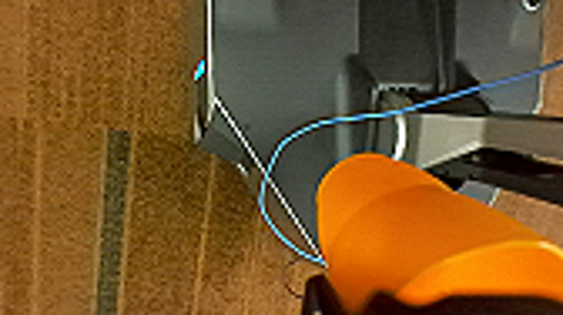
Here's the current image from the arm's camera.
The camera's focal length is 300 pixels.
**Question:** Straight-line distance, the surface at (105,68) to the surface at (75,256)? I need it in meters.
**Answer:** 0.410 m

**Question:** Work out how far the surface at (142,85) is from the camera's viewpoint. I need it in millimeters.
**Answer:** 634 mm

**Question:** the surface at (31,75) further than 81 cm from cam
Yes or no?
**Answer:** no

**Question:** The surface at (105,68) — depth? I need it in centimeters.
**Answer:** 61.0 cm

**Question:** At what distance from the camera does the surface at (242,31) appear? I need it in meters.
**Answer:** 0.400 m

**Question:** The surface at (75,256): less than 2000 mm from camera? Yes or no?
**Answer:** yes

